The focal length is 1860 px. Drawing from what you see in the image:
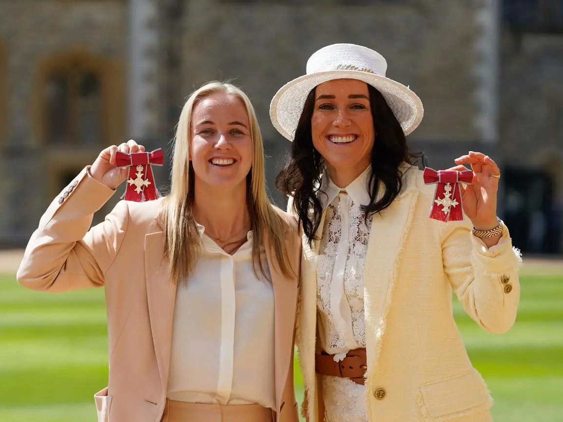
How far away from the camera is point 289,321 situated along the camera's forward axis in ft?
17.9

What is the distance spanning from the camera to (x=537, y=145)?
42615 millimetres

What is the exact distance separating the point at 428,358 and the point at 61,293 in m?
17.9

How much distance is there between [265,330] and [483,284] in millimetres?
662

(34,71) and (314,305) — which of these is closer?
(314,305)

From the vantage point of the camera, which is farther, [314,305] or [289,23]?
[289,23]

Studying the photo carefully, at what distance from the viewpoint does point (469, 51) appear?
35.1 m

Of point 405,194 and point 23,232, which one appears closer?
point 405,194

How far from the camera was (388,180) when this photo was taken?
5.64 m

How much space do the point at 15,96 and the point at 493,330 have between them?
1352 inches

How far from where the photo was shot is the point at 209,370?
5.16 metres

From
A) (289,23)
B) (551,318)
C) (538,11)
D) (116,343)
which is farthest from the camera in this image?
(538,11)

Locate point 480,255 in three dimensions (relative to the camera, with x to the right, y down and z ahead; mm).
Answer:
(545, 123, 5085)

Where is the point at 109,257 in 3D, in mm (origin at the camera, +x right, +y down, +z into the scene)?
(-494, 135, 5337)

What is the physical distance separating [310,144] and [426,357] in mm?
1198

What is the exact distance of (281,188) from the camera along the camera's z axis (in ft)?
21.0

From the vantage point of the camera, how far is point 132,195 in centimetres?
530

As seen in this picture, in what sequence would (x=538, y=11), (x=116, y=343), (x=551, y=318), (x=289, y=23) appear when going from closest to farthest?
(x=116, y=343), (x=551, y=318), (x=289, y=23), (x=538, y=11)

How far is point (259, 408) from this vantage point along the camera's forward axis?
5277 mm

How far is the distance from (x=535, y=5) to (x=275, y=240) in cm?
3873

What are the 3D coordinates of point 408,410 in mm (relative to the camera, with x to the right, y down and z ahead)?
(357, 564, 5238)

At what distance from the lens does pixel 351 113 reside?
578cm

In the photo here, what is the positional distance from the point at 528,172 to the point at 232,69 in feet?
33.7
